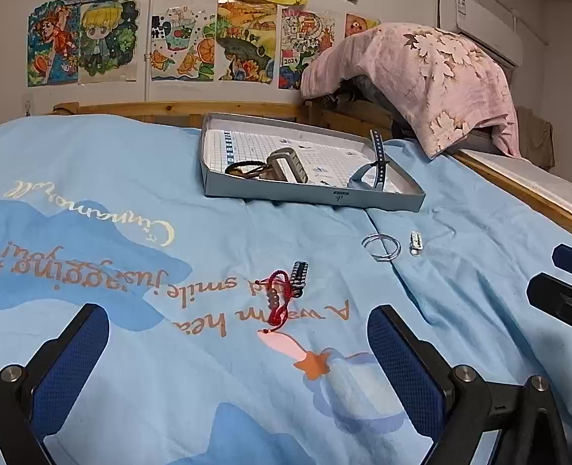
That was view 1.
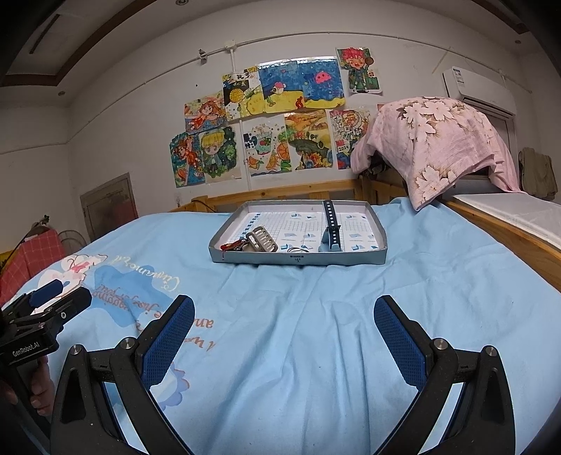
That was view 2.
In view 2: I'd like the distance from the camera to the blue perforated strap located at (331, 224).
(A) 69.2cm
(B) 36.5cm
B
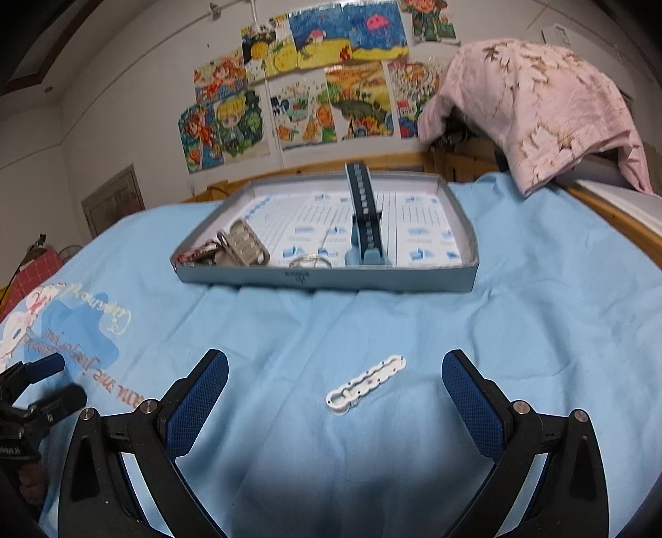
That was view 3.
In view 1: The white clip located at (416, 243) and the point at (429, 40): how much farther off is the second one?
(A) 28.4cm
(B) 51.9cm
A
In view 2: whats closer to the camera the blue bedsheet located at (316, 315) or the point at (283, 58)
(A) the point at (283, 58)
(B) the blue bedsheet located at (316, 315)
B
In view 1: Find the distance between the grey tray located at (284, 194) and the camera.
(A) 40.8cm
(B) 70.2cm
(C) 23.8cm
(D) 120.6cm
A
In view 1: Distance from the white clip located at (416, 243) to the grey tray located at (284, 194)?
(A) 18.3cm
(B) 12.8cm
A
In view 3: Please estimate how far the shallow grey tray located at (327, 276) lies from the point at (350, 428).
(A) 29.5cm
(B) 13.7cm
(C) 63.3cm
B
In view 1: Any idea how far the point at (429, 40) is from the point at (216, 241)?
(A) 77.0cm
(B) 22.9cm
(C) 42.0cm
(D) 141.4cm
A
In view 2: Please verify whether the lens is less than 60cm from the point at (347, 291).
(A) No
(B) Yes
B
